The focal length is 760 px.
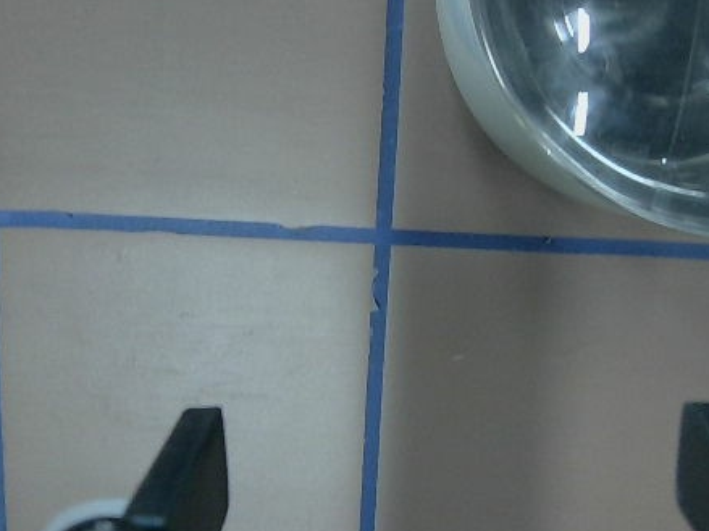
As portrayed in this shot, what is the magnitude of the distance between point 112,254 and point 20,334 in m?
0.079

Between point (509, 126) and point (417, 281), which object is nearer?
point (509, 126)

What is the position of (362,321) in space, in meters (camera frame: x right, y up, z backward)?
(0.005, -0.035, -0.470)

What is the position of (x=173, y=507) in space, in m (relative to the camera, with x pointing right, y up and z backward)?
(-0.027, -0.036, -0.114)

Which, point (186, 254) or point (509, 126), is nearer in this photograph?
point (509, 126)

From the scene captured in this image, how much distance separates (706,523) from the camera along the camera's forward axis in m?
0.131

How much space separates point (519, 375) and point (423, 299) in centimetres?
7.8

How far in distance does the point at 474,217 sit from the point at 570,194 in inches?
3.41

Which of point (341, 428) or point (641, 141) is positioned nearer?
point (641, 141)

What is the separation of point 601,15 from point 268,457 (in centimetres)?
33.2

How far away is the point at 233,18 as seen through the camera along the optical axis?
1.432 feet

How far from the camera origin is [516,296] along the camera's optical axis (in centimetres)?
46.2

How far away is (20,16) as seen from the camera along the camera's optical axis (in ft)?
1.451

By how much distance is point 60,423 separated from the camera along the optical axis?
1.619ft

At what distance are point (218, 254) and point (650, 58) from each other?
272 millimetres

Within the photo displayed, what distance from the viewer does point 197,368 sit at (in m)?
0.482

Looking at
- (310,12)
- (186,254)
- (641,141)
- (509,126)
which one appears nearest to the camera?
(509,126)

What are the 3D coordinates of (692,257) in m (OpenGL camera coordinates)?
(0.206, 0.005, -0.451)

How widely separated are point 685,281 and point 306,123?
0.821 ft

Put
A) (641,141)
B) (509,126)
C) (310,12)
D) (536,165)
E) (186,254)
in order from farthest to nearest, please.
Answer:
(186,254) > (310,12) > (641,141) > (536,165) > (509,126)

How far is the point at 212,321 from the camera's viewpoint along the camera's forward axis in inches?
18.69

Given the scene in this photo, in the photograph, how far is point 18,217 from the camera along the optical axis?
0.467 metres

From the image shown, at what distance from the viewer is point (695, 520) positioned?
0.136 meters
